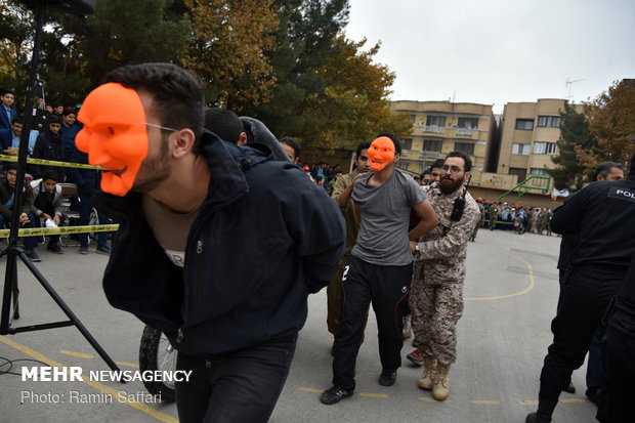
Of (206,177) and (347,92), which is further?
(347,92)

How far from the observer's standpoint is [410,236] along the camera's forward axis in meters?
3.85

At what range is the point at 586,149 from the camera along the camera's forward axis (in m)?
36.8

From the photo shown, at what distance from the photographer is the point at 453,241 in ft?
12.3

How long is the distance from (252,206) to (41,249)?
7.11 m

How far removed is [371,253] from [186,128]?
2.50 meters

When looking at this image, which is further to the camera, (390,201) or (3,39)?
(3,39)

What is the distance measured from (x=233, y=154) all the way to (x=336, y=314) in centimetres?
311

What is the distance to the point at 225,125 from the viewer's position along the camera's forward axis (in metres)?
2.87

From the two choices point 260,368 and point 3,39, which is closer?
point 260,368

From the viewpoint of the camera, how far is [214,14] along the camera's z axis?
542 inches

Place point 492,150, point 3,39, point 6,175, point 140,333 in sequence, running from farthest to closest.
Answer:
point 492,150 > point 3,39 > point 6,175 > point 140,333

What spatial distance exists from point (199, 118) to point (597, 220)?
9.44ft

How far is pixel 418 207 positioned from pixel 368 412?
5.62ft

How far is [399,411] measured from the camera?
3.47 meters

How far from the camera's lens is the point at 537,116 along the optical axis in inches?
1959

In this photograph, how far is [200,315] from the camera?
1600 millimetres

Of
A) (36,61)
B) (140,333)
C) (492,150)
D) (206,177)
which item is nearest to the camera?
(206,177)

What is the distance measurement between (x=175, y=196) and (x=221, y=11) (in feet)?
46.0

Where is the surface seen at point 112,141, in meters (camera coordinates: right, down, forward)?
(-0.63, -0.22, 1.32)

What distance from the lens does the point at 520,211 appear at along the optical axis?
3152cm

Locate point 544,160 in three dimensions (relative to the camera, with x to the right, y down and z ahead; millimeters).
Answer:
(25818, -5828, 48781)

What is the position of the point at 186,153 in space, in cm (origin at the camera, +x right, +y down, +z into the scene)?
(-46, -20, 150)
